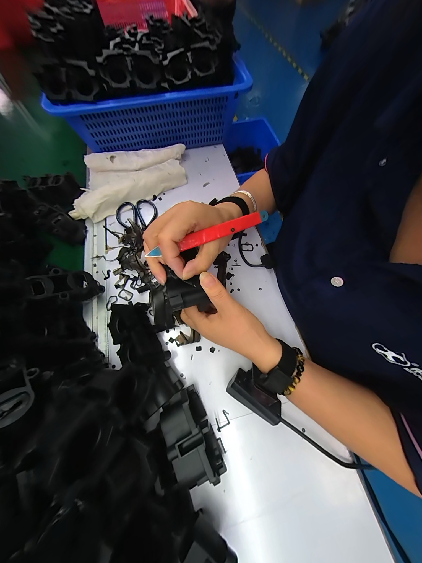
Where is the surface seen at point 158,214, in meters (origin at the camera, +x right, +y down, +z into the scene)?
(-0.114, -0.144, 0.386)

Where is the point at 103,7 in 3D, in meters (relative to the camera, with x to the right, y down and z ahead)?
(-0.323, -0.819, 0.535)

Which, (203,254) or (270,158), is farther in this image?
(270,158)

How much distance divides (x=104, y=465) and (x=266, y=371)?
0.587 ft

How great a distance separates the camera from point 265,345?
8.35 inches

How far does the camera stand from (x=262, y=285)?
324 millimetres

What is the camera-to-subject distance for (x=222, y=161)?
1.459 ft

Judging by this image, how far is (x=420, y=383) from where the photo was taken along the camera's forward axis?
15.7 cm

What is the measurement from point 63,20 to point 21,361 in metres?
0.505

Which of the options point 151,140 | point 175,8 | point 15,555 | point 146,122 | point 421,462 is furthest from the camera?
point 175,8

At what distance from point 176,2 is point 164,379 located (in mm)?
1063

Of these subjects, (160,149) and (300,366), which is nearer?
(300,366)

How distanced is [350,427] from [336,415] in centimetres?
2.0

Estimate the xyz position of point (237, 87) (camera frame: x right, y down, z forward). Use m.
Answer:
(0.052, -0.374, 0.345)

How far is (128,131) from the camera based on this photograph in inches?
14.78

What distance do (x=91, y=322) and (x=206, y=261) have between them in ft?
0.758

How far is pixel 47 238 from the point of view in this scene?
0.339 m

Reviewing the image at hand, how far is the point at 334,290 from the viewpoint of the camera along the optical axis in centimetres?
19.6

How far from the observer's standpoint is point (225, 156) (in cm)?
44.8

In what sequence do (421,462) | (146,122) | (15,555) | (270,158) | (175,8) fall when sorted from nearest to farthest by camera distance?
(15,555), (421,462), (270,158), (146,122), (175,8)

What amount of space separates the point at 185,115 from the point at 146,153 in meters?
0.113

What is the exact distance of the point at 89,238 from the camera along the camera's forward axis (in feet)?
1.177
